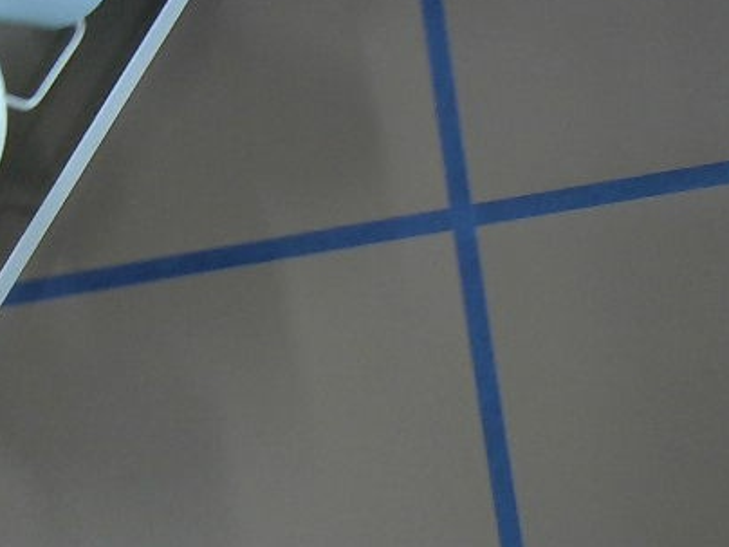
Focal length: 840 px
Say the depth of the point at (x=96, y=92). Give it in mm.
382 millimetres
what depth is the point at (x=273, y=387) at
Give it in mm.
372 millimetres
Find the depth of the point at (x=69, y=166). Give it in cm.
38.0 centimetres
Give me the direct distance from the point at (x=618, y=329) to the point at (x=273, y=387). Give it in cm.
15.2 centimetres
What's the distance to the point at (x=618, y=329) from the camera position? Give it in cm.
35.6 centimetres
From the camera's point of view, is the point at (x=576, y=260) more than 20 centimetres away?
Yes
